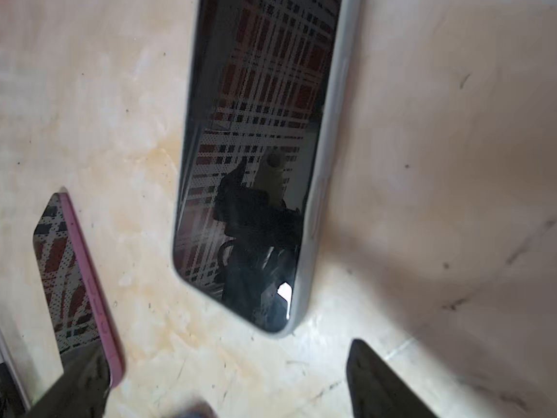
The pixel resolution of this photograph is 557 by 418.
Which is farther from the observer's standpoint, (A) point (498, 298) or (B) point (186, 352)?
(B) point (186, 352)

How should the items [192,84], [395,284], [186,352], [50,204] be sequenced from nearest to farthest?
[395,284]
[192,84]
[186,352]
[50,204]

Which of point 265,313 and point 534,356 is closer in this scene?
point 534,356

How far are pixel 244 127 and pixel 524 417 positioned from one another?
118 millimetres

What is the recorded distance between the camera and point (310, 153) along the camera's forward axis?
0.392 ft

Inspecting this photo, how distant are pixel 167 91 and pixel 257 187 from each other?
84mm

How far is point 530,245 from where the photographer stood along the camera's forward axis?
10.0 cm

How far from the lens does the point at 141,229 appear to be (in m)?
0.19

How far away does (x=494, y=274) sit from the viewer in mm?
105

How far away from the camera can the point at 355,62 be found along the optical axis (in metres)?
0.12

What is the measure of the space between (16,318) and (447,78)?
16.76 inches

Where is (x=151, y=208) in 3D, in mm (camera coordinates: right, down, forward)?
(-76, 0, 184)

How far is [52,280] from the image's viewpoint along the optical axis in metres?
0.24

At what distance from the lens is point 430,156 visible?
109 millimetres

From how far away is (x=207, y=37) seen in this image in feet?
0.45

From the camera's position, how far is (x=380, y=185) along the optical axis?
0.12 meters

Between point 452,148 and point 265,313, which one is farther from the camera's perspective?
point 265,313

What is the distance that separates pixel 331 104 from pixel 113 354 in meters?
0.20

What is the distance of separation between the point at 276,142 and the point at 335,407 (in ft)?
0.31

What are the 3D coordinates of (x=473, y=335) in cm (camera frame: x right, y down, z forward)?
(5.5, 3.4, 10.9)

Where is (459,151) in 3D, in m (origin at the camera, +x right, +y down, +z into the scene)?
(0.052, -0.016, 0.105)

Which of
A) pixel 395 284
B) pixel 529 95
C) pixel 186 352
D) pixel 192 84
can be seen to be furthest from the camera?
pixel 186 352

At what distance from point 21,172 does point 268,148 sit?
31.1 centimetres
